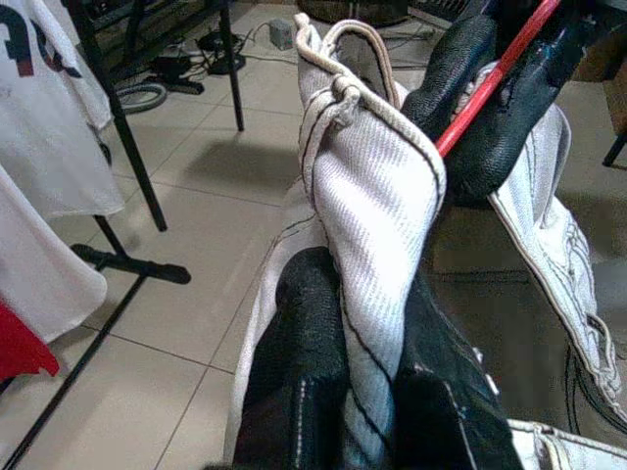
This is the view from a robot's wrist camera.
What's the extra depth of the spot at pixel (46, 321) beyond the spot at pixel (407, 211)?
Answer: 74.4 centimeters
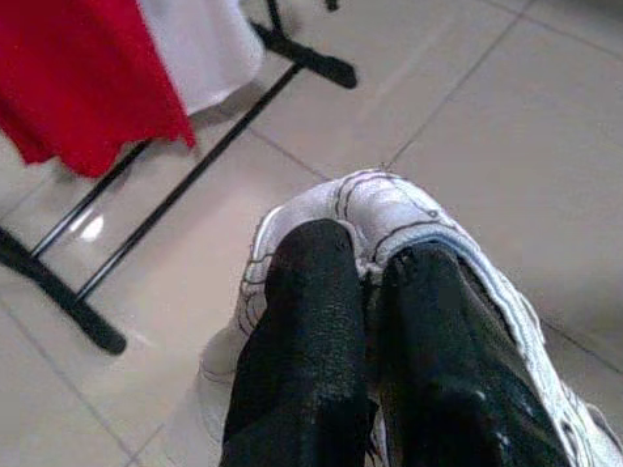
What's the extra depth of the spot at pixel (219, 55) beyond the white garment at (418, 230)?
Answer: 70.9 centimeters
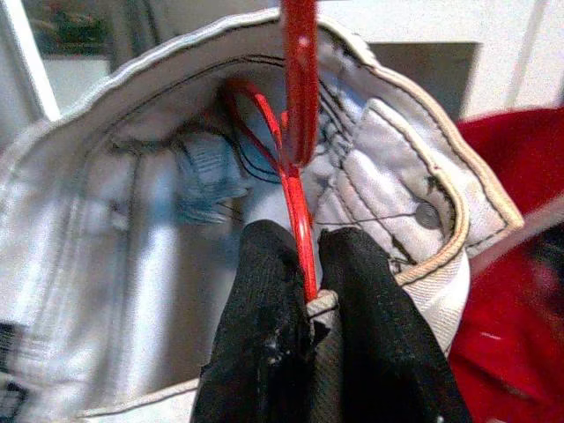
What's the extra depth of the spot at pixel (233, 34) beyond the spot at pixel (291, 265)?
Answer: 2.9 centimeters
